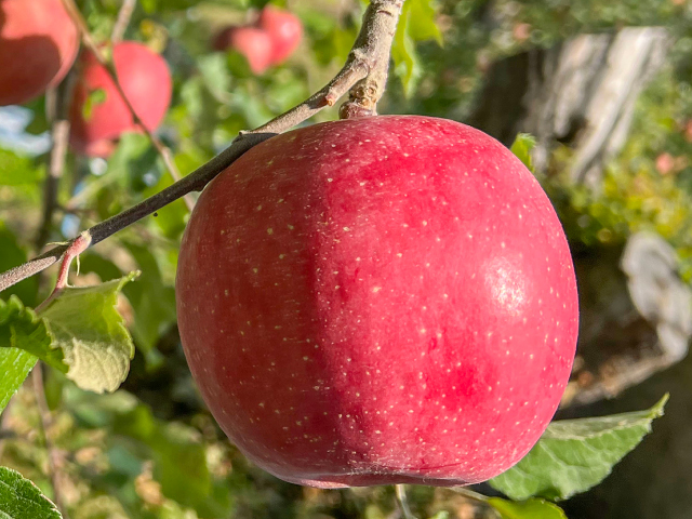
depth of the green leaf at pixel [575, 455] ... 261 mm.
grip width for the large red apple at pixel [377, 305] ... 79 mm.
sensor-to-large red apple at pixel [377, 305] distance ... 200 mm.
